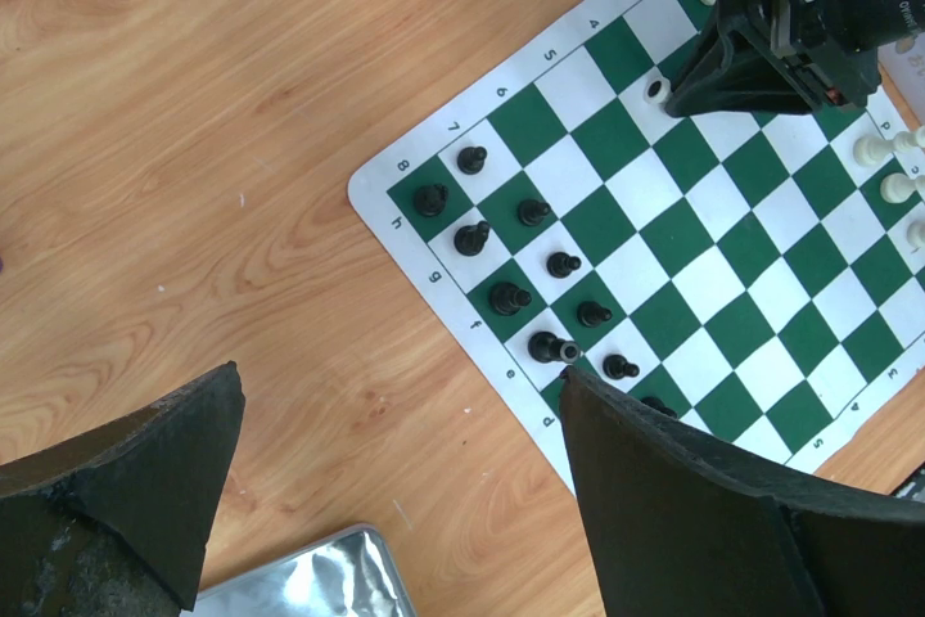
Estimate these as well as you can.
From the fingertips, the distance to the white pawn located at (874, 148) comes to 15.4 inches.
